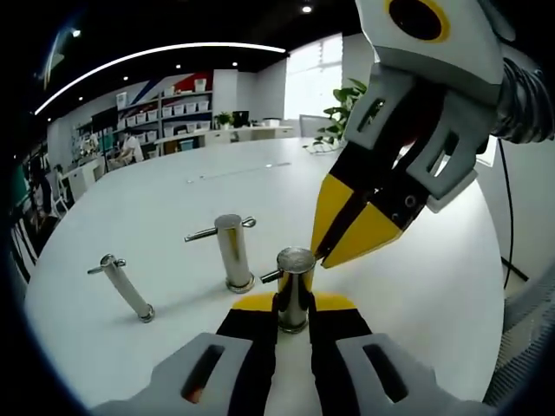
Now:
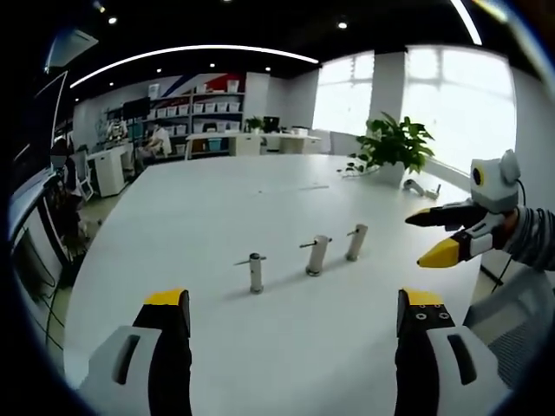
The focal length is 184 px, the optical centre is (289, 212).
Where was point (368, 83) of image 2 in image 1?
[338, 66]
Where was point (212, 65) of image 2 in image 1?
[177, 66]
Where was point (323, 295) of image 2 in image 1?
hidden
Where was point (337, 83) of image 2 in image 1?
[306, 70]
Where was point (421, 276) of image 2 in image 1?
[433, 268]
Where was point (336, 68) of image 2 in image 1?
[304, 54]
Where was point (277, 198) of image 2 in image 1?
[219, 181]
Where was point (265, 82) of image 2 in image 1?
[233, 78]
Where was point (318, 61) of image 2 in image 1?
[285, 50]
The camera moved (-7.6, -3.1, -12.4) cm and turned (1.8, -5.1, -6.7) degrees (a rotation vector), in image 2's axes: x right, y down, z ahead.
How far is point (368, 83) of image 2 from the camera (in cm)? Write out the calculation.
In image 1: (338, 66)
Lens distortion: too large to triangulate
Depth ≈ 257.6 cm
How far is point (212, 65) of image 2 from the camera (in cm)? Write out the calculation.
In image 1: (177, 66)
Lens distortion: too large to triangulate
Depth ≈ 356.4 cm
